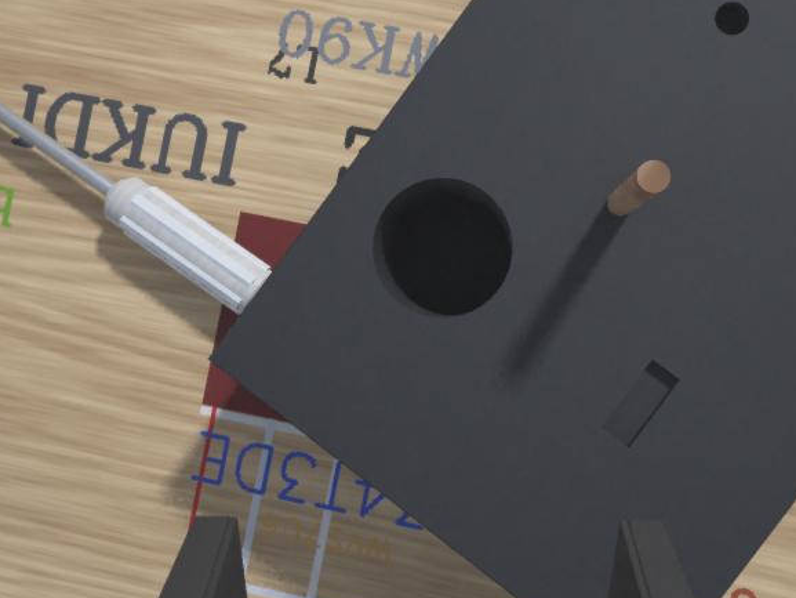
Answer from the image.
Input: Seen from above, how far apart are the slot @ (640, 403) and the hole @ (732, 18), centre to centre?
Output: about 4.2 inches
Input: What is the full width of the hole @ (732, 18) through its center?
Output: about 0.4 inches
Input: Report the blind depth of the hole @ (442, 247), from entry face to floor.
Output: about 1.6 inches
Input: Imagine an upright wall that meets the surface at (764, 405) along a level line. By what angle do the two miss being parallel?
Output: about 90 deg
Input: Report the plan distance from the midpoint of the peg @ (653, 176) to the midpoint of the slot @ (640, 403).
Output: about 2.1 inches
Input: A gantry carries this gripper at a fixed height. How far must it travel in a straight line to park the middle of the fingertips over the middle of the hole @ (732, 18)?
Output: about 5.6 inches
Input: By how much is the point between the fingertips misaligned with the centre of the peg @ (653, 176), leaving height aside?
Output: about 3.3 inches
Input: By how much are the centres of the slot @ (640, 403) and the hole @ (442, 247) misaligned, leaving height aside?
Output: about 2.7 inches
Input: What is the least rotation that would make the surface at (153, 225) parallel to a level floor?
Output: about 8 deg
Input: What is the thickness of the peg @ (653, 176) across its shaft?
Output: about 0.3 inches
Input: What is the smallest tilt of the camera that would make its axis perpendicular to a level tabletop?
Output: about 7 deg
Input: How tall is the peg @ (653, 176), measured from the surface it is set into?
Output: about 1.9 inches
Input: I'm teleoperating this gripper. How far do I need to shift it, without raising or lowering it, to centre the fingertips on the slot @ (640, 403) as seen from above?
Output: about 2.1 inches
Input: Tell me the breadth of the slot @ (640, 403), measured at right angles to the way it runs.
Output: about 0.4 inches
